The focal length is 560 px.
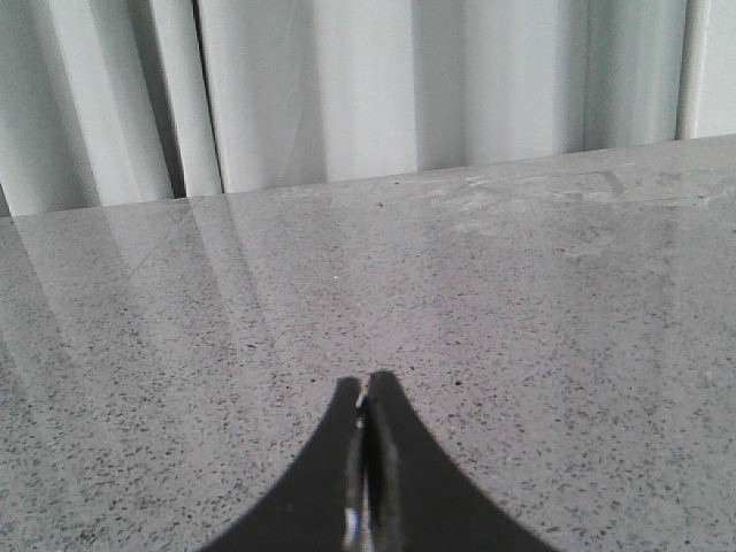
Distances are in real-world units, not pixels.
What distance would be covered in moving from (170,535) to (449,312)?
0.643 ft

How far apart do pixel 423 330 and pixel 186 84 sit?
0.439m

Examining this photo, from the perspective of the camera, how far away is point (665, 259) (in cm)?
38.0

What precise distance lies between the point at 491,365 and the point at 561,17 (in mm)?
463

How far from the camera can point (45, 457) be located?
26.6cm

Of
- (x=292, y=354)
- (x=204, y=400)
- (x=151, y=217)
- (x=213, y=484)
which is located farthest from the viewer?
(x=151, y=217)

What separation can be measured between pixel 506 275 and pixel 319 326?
0.437 ft

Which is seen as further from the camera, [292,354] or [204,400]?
[292,354]

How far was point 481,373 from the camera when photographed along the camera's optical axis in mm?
287

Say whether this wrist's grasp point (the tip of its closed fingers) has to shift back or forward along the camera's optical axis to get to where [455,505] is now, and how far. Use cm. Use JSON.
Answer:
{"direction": "back", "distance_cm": 4.7}

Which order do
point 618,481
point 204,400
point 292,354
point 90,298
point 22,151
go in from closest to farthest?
1. point 618,481
2. point 204,400
3. point 292,354
4. point 90,298
5. point 22,151

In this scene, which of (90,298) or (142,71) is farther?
(142,71)

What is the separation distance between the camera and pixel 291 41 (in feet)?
2.029

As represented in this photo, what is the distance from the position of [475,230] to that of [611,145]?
30.9 centimetres

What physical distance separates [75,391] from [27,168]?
0.459 m

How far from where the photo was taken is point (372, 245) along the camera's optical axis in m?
0.467

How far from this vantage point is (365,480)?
8.7 cm

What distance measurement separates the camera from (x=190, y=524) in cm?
21.9

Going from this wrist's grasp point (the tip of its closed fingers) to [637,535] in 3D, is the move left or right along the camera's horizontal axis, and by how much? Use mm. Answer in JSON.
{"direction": "right", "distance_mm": 89}

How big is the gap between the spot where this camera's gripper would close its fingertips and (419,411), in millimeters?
154

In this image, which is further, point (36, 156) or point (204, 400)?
point (36, 156)

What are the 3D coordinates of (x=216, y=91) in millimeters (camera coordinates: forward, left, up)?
(627, 162, 189)

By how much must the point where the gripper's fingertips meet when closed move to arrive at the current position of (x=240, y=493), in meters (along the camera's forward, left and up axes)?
(0.114, 0.053, -0.062)

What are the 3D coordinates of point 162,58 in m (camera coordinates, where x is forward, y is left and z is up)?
(0.615, 0.217, 0.220)

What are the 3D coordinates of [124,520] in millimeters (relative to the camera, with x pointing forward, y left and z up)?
(225, 94, -101)

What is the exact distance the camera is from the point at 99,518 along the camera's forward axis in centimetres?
22.7

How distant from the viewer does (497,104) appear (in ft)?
2.137
